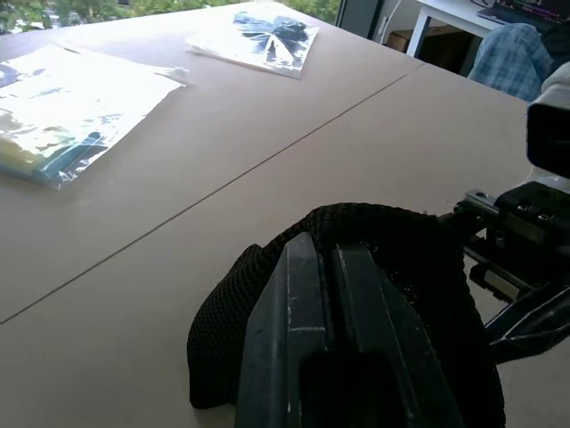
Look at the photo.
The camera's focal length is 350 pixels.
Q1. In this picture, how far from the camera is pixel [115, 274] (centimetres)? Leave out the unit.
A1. 23.0

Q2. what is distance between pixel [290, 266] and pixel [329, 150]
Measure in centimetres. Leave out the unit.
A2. 31.8

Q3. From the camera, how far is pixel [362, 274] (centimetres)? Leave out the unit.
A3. 7.3

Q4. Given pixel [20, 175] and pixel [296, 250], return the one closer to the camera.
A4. pixel [296, 250]

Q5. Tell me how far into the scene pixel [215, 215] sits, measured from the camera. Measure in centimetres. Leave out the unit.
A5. 28.2

